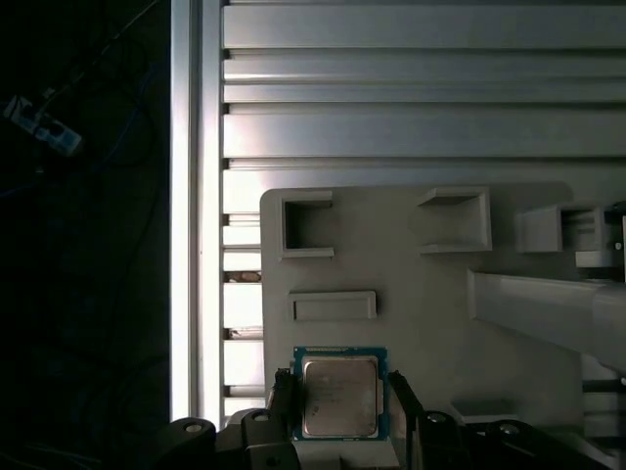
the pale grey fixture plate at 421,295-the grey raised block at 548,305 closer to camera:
grey raised block
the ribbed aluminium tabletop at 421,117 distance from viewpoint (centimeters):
27.6
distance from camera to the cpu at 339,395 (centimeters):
15.1
